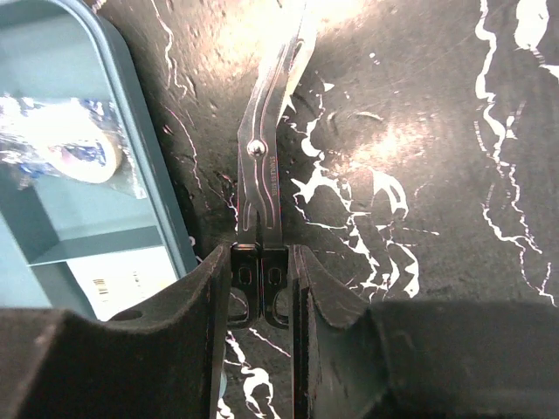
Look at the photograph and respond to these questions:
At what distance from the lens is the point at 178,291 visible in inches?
3.54

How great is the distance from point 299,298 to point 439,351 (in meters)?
0.060

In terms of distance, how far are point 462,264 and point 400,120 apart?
87mm

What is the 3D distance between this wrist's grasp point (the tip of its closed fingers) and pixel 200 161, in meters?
0.055

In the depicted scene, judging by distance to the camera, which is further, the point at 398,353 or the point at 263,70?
the point at 263,70

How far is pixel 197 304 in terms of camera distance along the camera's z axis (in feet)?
0.266

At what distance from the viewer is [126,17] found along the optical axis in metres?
0.144

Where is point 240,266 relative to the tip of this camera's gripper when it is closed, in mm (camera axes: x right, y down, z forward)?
(-9, 6, -4)

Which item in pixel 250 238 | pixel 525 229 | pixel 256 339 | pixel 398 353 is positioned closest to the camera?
pixel 398 353

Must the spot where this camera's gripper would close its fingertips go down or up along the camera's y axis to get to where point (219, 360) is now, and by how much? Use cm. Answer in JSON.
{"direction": "down", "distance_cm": 2.6}

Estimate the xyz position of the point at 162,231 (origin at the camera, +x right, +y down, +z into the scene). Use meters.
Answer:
(-0.052, 0.008, 0.152)

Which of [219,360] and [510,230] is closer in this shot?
[219,360]

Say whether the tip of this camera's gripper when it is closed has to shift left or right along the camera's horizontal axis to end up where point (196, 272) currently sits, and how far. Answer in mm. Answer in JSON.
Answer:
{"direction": "left", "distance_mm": 18}

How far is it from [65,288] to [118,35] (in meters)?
0.136

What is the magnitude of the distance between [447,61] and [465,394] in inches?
5.98

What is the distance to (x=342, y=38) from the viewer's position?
0.472 ft

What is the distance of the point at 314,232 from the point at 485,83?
4.04 inches

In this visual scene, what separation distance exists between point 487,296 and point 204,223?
16.2 cm

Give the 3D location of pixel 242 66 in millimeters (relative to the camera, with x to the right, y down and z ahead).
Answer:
(-17, -64, 150)

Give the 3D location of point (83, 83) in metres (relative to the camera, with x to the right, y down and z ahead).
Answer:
(-0.089, -0.058, 0.154)

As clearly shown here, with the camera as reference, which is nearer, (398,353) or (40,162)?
(398,353)

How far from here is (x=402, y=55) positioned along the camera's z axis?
0.478 ft

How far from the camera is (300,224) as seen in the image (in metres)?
0.179

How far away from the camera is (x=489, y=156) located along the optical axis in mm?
161

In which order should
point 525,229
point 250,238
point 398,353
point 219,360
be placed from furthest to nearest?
point 525,229 → point 250,238 → point 219,360 → point 398,353

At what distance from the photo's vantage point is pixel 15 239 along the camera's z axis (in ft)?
0.536

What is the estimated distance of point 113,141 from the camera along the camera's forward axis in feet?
0.495
